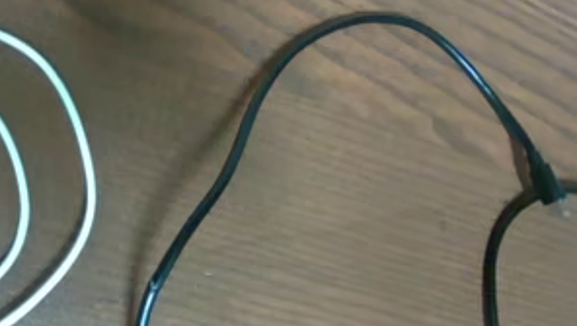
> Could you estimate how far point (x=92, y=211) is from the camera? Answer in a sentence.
In this image, the depth of point (x=92, y=211) is roughly 226 millimetres.
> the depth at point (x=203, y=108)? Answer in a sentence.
By my estimate, point (x=203, y=108) is 255 millimetres from the camera.
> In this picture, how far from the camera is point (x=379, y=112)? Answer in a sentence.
The range from the camera to point (x=379, y=112) is 295 millimetres.
